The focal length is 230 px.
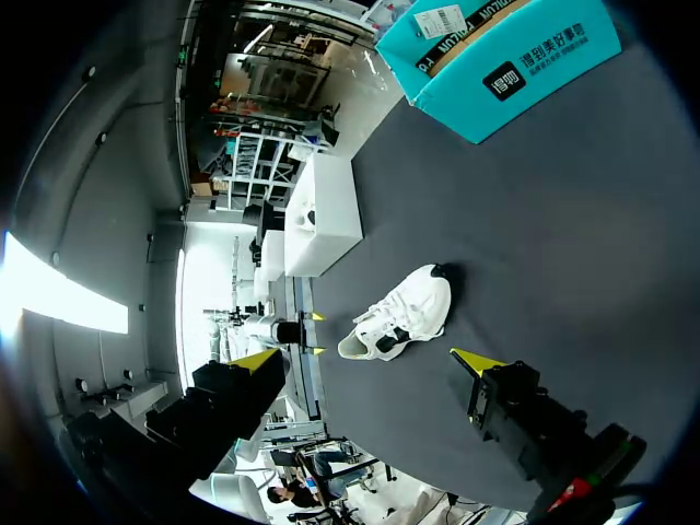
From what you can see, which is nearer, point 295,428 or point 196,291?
point 295,428

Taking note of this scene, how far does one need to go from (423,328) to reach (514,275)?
0.16 m

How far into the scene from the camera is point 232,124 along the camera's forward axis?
230.6cm

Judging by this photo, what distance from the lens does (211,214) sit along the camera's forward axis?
4.21 m

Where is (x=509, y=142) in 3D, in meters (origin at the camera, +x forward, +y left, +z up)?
(0.271, -0.225, 0.200)

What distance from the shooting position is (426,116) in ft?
1.40

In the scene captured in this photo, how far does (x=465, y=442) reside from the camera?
307 mm

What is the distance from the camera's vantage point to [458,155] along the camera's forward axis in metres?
0.36

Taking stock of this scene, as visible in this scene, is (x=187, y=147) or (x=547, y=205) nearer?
(x=547, y=205)

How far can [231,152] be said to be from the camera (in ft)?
9.17

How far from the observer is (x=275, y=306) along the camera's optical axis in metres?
1.97

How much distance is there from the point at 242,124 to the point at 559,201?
351.6 cm

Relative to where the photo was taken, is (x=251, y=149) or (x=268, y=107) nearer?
(x=268, y=107)

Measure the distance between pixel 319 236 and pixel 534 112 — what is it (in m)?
0.56

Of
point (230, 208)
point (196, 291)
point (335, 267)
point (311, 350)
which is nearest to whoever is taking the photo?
point (311, 350)

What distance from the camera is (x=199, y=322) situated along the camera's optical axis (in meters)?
3.67

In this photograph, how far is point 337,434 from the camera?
5.409ft

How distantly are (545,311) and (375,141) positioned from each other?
0.61 meters

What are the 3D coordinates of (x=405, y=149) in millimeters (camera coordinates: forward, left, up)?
(491, -92, 287)

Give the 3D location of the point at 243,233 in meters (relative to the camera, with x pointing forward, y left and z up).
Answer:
(4.488, 2.704, 0.787)

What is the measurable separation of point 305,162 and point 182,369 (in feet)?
15.55

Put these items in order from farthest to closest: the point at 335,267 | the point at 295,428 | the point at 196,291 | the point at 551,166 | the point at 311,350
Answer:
1. the point at 196,291
2. the point at 295,428
3. the point at 335,267
4. the point at 311,350
5. the point at 551,166

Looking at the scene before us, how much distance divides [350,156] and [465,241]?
2571mm
